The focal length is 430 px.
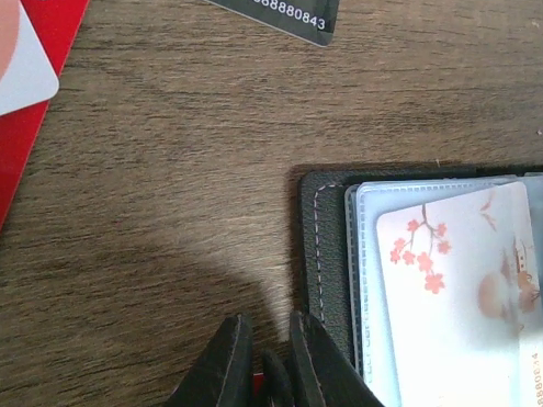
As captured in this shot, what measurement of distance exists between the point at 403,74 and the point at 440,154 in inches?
1.01

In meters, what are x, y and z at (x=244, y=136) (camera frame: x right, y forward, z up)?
(-0.006, 0.100, 0.016)

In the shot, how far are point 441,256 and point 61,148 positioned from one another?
9.2 cm

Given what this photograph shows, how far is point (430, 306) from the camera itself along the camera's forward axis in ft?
0.355

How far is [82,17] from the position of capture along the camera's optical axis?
0.084m

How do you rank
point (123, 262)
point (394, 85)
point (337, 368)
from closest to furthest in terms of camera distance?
point (337, 368)
point (123, 262)
point (394, 85)

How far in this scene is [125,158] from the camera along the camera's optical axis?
89mm

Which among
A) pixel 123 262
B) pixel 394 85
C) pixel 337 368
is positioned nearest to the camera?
pixel 337 368

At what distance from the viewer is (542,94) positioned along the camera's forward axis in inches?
5.61

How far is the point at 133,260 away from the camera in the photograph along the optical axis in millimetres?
90

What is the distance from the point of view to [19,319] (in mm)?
82

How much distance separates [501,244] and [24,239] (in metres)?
0.117

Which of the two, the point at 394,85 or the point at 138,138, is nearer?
the point at 138,138

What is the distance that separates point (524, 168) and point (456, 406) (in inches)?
3.03

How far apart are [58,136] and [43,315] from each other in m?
0.035

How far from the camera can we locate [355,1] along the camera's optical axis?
0.368ft

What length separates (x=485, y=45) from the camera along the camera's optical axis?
0.432 ft

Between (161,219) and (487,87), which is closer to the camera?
(161,219)

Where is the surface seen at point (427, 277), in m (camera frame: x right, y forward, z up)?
(0.039, 0.108, -0.018)

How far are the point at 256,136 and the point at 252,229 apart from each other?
0.022 m

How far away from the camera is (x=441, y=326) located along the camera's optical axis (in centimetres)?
11.0

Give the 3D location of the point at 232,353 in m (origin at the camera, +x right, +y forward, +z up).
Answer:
(-0.007, 0.075, -0.026)

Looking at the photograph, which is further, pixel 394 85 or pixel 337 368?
pixel 394 85
